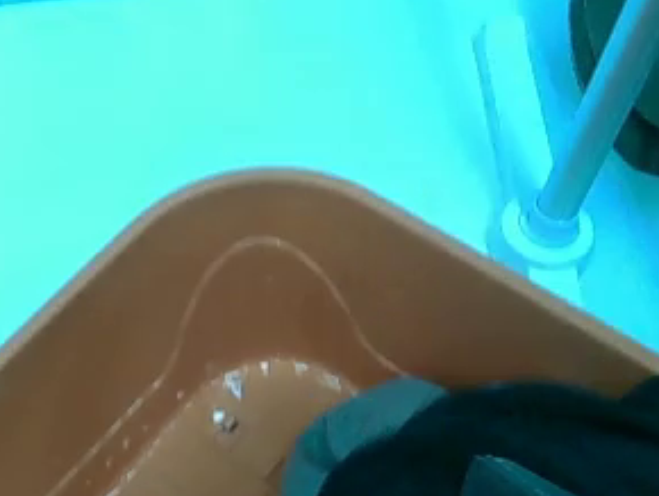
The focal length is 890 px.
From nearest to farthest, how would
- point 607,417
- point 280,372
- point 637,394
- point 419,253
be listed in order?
point 607,417 < point 637,394 < point 419,253 < point 280,372

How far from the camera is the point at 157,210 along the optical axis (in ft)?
1.24

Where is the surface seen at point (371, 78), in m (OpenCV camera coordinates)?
(0.028, -0.119, 0.661)

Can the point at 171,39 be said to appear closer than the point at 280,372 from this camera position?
No

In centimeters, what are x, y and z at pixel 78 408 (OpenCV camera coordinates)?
(-11.6, 7.3, 39.4)

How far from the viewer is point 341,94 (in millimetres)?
652

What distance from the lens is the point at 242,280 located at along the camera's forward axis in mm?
434

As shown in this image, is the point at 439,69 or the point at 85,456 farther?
the point at 439,69

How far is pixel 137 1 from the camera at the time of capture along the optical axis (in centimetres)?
71.4

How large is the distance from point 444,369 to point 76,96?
0.37 m

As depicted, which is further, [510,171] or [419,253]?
[510,171]

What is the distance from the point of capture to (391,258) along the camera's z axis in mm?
396

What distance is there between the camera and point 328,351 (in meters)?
0.47

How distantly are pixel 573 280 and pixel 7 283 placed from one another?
35.0 cm

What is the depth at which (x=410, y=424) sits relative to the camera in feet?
0.99

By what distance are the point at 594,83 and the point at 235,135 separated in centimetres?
25.4

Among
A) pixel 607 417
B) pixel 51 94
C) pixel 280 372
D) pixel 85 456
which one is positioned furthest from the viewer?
pixel 51 94

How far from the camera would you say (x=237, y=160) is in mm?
616

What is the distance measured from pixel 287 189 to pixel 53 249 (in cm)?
24.2

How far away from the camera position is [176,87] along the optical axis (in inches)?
25.89

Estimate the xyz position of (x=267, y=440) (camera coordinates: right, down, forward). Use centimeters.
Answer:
(-3.4, 10.4, 47.2)

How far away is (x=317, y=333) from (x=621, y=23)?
0.664 feet

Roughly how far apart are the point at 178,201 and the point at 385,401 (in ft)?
0.42
